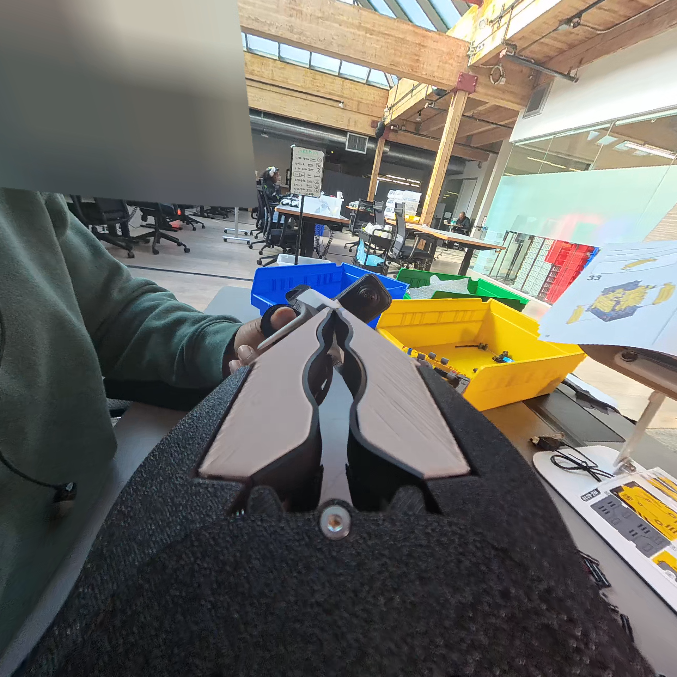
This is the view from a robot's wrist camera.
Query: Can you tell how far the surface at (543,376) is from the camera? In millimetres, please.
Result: 448 mm
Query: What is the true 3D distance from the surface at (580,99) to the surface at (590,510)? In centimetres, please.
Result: 608.1 cm
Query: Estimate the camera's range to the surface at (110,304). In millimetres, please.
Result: 339 mm
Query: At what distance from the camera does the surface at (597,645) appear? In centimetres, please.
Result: 4.1 cm
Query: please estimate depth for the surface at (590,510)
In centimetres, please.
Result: 30.1 cm
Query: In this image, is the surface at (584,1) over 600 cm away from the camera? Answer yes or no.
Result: no
